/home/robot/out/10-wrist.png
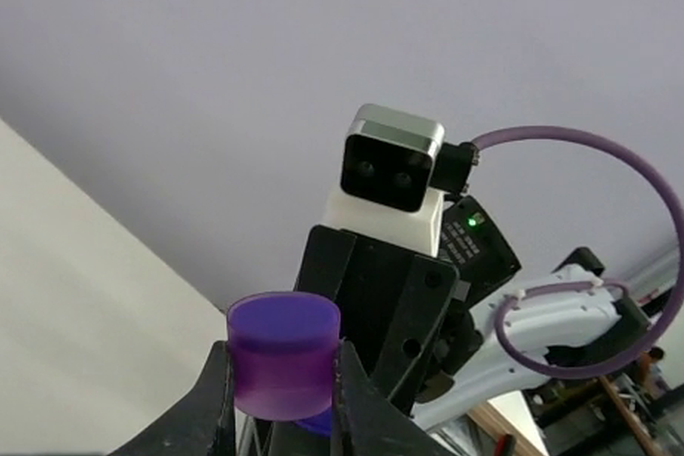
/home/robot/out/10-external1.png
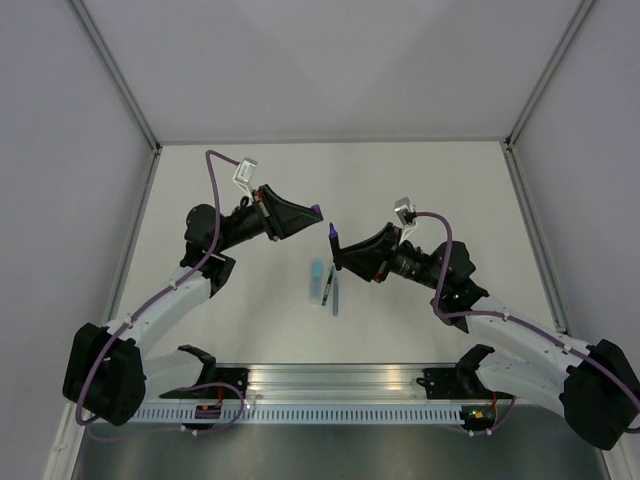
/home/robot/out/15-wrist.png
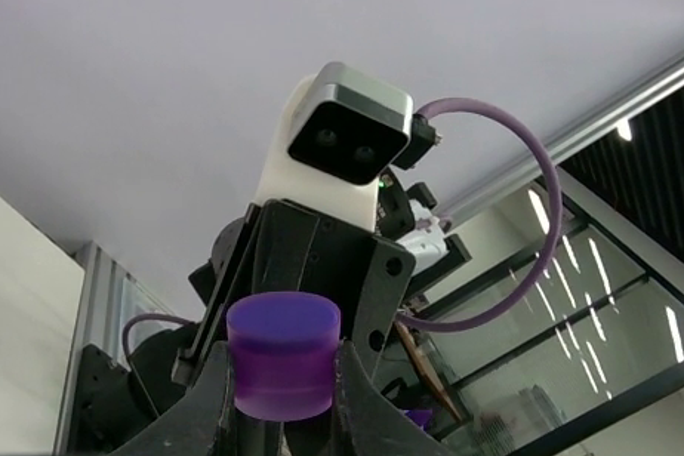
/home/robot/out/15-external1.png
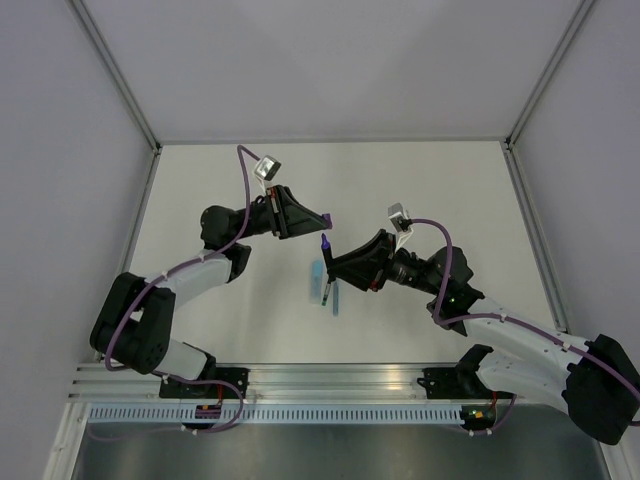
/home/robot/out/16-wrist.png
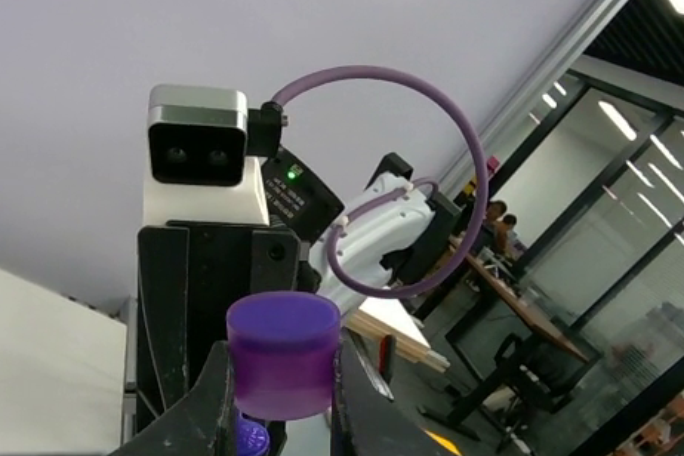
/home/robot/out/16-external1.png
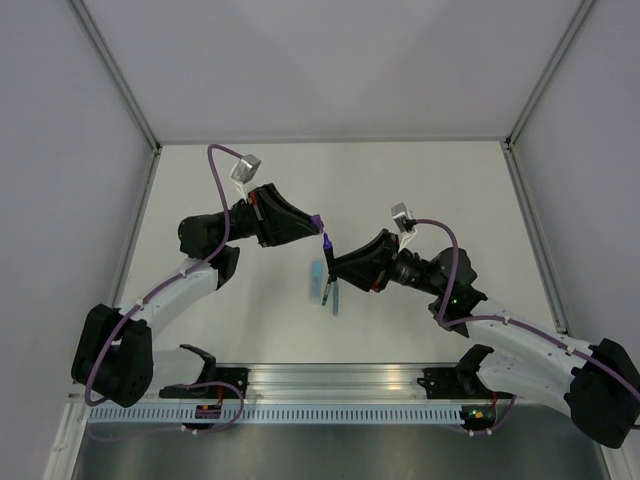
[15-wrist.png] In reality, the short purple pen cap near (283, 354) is 0.9 inches wide.
